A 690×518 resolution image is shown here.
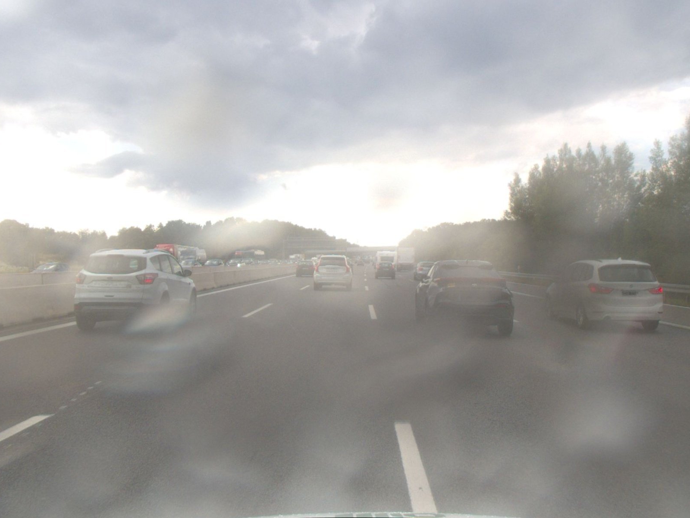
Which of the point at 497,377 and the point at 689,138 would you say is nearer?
the point at 497,377

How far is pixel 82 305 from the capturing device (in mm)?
12559

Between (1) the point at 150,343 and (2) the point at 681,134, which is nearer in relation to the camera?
(1) the point at 150,343

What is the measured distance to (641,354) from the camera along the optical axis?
12055mm

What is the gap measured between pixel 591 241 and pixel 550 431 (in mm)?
48053

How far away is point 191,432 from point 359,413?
1710 millimetres

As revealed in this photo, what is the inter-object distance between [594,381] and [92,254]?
889 cm

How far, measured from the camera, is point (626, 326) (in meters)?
14.9

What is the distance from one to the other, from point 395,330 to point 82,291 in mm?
6741

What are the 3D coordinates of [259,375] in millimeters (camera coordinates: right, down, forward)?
(-1153, 1492, 9409)

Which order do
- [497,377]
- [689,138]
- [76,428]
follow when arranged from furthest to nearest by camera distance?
[689,138], [497,377], [76,428]

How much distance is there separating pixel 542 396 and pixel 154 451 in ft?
14.6

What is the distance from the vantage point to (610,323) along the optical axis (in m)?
15.0

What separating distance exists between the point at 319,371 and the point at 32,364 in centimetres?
437

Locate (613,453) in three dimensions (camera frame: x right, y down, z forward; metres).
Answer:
(2.21, 1.52, 5.70)

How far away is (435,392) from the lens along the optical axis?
8.22 metres

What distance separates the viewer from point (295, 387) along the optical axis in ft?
28.0

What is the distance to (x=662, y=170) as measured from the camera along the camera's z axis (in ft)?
113

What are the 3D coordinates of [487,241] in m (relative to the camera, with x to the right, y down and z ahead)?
(2.68, -0.32, 13.05)

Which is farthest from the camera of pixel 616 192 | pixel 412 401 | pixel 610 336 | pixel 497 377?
pixel 616 192

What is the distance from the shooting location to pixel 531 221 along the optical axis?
61.1 m

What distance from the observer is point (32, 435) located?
6200 mm

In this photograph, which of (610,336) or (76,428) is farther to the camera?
(610,336)
